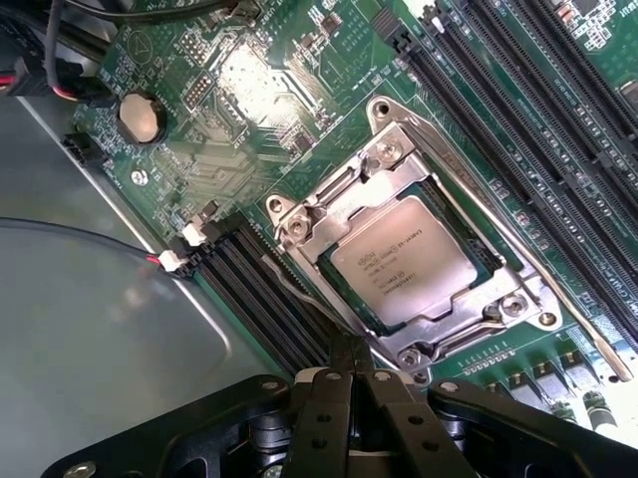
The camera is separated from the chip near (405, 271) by 14.4 cm.
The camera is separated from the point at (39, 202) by 16.1 cm.
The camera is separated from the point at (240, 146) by 15.9 cm.
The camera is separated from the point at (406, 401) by 9.7 cm.
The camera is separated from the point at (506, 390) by 15.3 cm.
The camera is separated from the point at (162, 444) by 7.8 cm.
